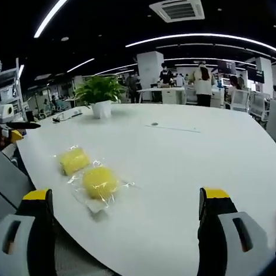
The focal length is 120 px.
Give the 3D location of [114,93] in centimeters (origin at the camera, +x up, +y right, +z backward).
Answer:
(32.6, -17.3, -86.2)

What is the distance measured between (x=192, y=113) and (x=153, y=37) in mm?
3628

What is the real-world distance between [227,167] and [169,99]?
3.099 m

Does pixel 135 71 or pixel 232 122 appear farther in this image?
pixel 135 71

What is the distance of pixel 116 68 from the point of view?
5.396 metres

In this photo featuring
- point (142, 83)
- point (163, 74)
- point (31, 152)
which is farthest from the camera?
point (142, 83)

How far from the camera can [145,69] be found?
192.46 inches

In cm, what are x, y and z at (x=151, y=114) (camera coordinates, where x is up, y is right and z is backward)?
(18.1, 10.6, -94.6)

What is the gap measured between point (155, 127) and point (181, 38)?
4605 millimetres

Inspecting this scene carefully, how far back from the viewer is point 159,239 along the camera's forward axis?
15.3cm

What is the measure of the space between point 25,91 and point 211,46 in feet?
28.387

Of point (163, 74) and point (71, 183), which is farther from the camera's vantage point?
point (163, 74)

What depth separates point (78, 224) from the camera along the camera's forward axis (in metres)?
0.180

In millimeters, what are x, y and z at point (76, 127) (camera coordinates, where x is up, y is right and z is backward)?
(70, -433, -795)

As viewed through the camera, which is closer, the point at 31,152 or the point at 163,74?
the point at 31,152

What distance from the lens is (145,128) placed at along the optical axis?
2.175 ft

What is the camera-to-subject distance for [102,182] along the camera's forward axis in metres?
0.253

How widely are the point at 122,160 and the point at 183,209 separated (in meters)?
0.245

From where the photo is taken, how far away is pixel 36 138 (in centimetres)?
68.3

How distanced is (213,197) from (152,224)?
0.154 m

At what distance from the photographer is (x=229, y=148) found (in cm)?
39.5

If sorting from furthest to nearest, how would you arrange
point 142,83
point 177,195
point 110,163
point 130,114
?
point 142,83 > point 130,114 > point 110,163 > point 177,195

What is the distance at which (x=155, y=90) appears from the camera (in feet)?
10.865
